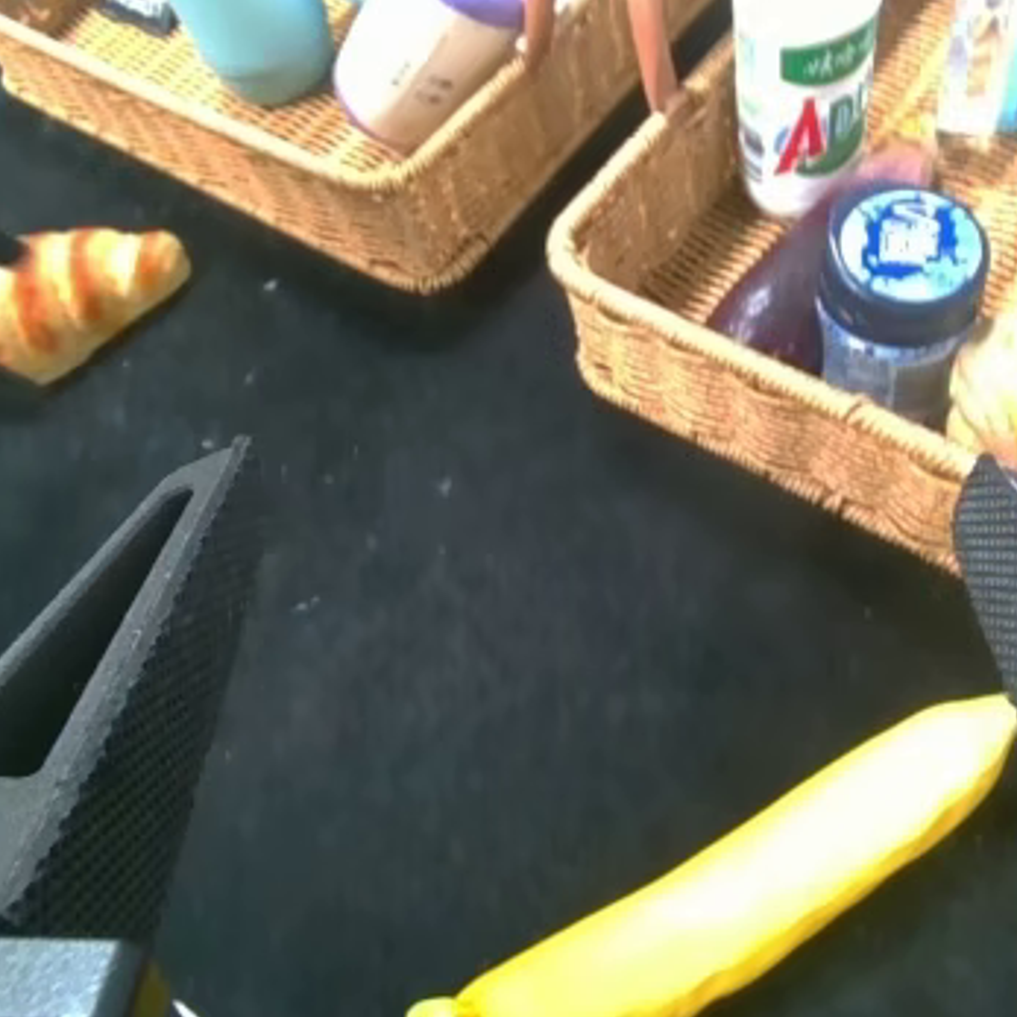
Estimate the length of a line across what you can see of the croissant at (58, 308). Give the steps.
True size ~ 6.7 cm
Edges: (35, 233), (77, 367)
Size in the image = sqrt((77 - 35)**2 + (367 - 233)**2) = 140 px
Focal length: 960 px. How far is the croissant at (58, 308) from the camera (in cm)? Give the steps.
Distance from the camera = focal length * true size / size in the image = 960 * 6.7 / 140 = 45.9 cm
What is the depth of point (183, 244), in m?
0.498
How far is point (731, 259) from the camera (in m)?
0.414
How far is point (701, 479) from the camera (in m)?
0.370
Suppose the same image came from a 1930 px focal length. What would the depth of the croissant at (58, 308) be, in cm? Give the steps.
Distance from the camera = focal length * true size / size in the image = 1930 * 6.7 / 140 = 92.4 cm
